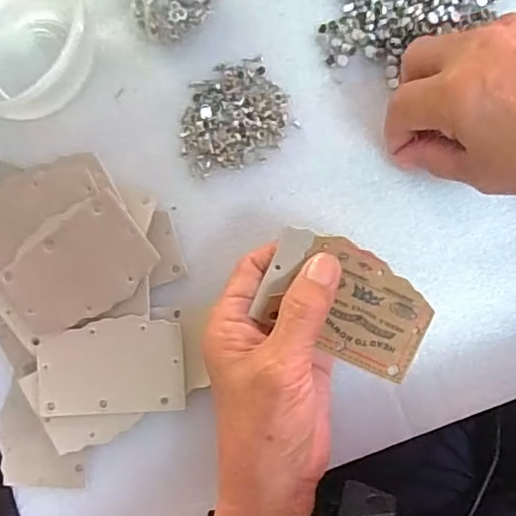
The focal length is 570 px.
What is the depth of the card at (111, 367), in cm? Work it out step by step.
Endpoints: (36, 371), (184, 361)
Physical span ≈ 8.6 cm
Apparent span = √((184 − 36)² + (371 − 361)²) = 148 px
Distance = focal length × physical span ÷ apparent span = 570 × 8.6 ÷ 148 = 33.1 cm
